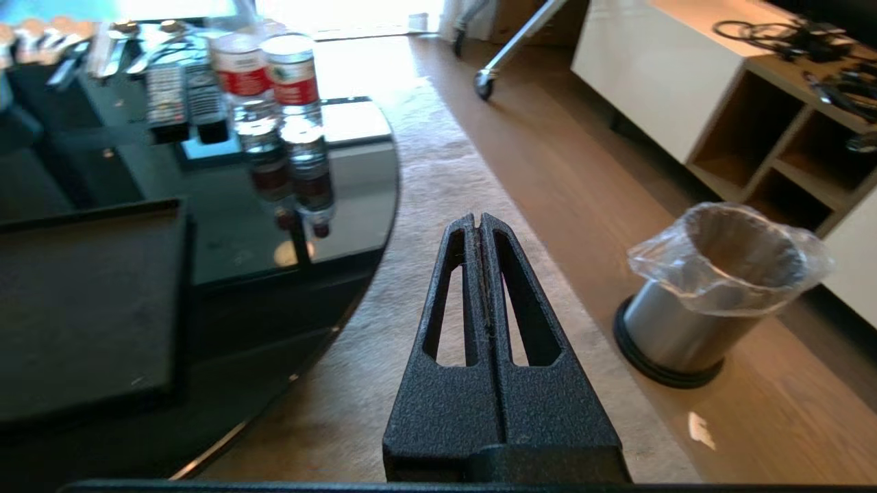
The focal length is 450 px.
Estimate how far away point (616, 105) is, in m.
1.481
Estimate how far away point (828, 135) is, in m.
0.974
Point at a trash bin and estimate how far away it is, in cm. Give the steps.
Pixel: (693, 324)
Endpoints: (625, 356), (772, 222)
Span in pixels = √((772 − 625)² + (356 − 222)²) = 199 px
Real span ≈ 36.8 cm
Distance from the camera = focal length × real span / span in pixels = 450 × 36.8 / 199 = 83.2 cm
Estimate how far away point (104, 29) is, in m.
0.841
